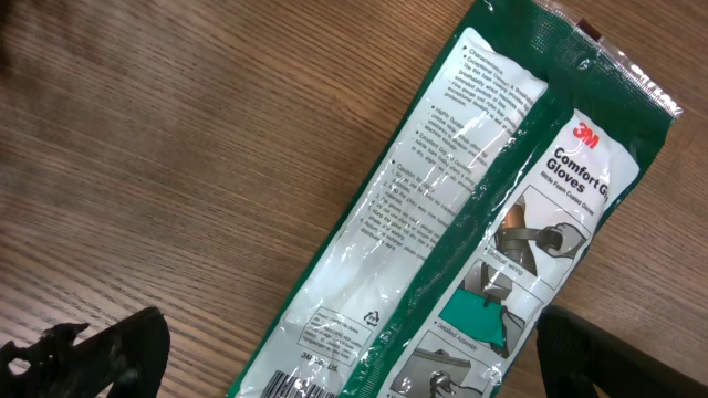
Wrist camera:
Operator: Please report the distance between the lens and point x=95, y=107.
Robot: About 6.7 inches.
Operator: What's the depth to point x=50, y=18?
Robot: About 6.4 inches.
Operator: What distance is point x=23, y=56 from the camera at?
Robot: About 6.4 inches.
